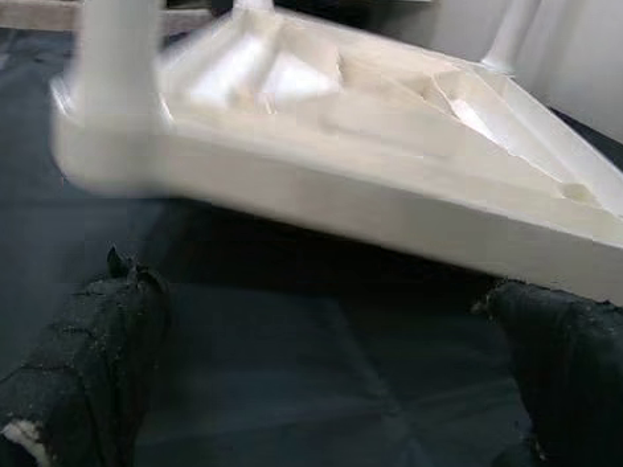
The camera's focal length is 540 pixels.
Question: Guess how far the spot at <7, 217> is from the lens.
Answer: Approximately 29.8 cm

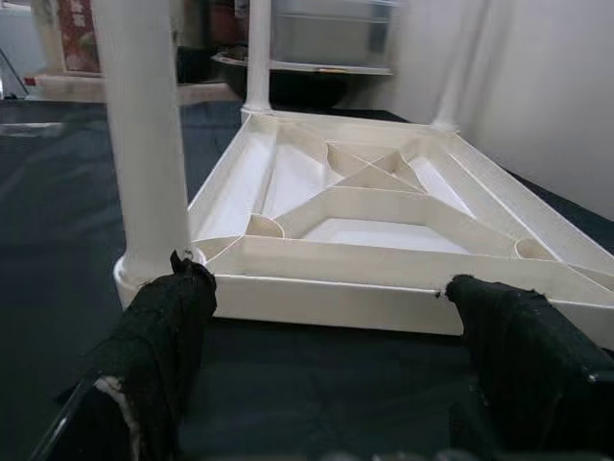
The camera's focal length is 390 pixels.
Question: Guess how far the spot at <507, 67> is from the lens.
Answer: Approximately 59.6 cm

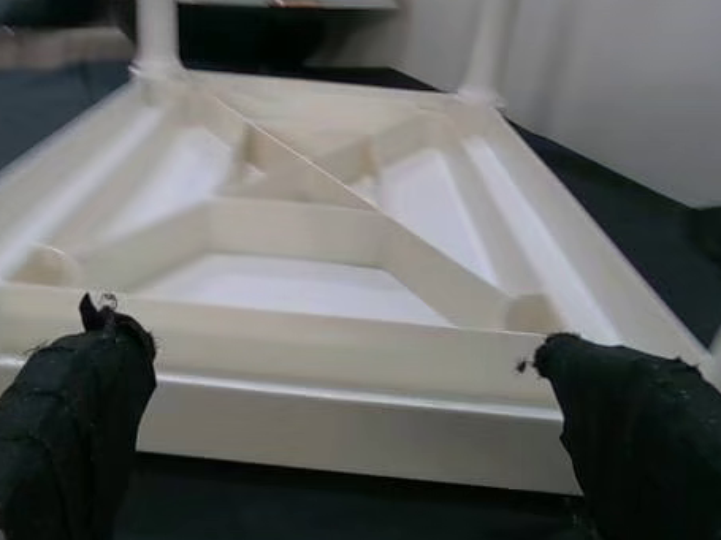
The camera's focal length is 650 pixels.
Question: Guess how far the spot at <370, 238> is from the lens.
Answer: Approximately 33.1 cm

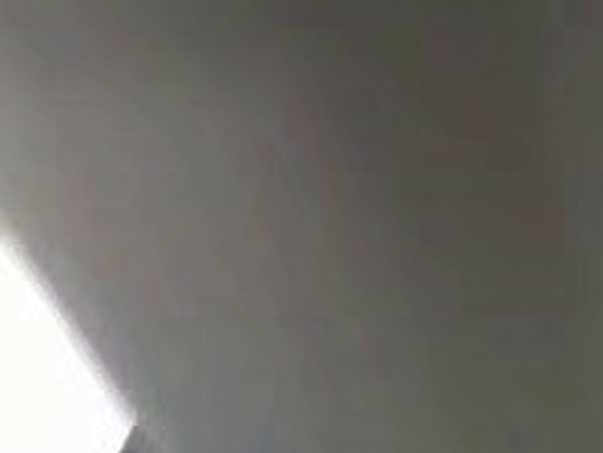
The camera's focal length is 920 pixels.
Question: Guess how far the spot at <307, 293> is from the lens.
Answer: Approximately 5.0 cm

